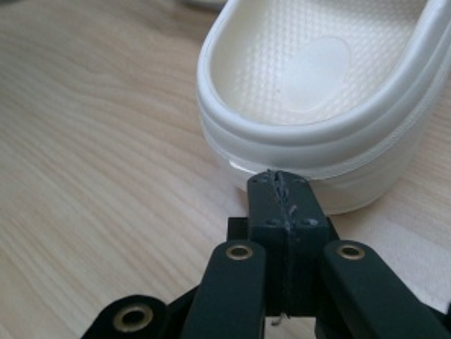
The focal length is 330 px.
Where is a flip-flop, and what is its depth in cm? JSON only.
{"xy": [324, 72], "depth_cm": 13.2}
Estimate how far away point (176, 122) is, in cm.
19.2
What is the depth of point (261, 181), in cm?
10.0
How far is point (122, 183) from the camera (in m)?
0.181
